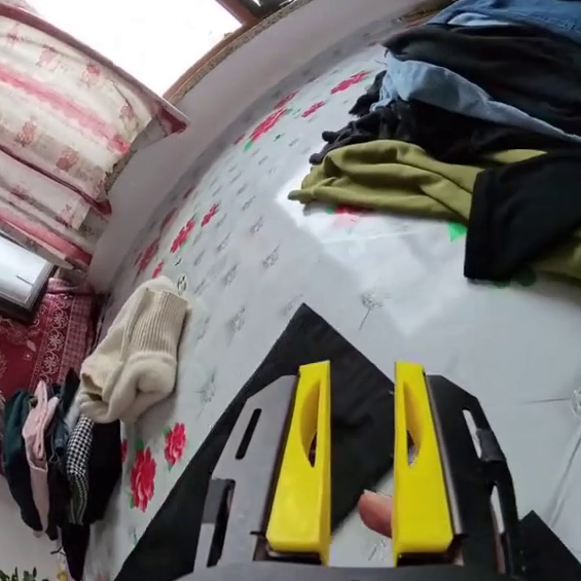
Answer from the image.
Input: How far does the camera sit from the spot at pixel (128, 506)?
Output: Its depth is about 44.4 centimetres.
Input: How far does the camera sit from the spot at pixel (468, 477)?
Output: Its depth is about 5.3 centimetres.
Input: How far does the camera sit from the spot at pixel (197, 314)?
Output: Its depth is about 55.1 centimetres.
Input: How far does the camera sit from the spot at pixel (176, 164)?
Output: Its depth is about 135.0 centimetres.
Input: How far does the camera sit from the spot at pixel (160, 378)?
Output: Its depth is about 45.8 centimetres.
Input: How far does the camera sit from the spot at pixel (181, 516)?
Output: Its depth is about 31.2 centimetres.
